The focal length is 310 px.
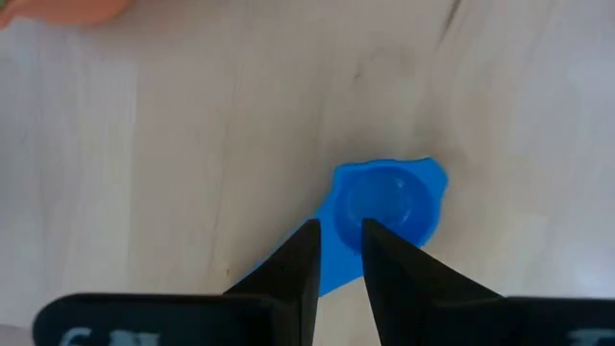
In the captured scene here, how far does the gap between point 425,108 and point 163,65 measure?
13.4cm

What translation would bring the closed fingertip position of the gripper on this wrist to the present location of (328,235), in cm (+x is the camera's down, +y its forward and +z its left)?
(1.1, 4.8, 0.1)

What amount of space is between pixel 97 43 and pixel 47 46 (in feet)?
0.078

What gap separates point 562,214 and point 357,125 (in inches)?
5.27

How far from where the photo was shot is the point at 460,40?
0.153 meters

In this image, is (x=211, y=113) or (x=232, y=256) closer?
(x=211, y=113)

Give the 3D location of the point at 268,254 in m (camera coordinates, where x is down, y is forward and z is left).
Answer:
(0.045, 0.183, 0.024)

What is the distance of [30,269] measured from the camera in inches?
7.11

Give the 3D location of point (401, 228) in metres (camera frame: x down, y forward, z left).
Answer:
(0.027, 0.162, -0.047)

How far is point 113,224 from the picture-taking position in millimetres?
175

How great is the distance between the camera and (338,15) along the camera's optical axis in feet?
0.487

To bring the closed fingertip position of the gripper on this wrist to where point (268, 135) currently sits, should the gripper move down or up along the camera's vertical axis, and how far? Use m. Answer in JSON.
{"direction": "up", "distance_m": 0.040}

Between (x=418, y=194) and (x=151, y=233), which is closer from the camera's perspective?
(x=418, y=194)

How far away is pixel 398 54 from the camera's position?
0.505ft

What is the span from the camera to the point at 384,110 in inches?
6.36

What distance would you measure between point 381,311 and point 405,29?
13.0 cm

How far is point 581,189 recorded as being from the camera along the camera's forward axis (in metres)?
0.177

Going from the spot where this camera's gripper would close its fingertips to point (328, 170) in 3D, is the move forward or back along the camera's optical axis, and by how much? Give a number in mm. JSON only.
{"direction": "forward", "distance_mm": 60}

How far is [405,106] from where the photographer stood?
16.1cm

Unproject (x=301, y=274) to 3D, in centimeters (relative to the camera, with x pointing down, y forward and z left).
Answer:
(2.1, 6.6, 0.2)

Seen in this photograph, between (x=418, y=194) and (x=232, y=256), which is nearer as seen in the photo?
(x=418, y=194)

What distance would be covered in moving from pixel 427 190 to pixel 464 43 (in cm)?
7.5

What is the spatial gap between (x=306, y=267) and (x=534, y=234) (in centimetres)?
17.7

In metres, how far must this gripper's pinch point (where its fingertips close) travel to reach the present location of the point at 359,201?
0.053

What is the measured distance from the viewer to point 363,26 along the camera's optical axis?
0.150 meters
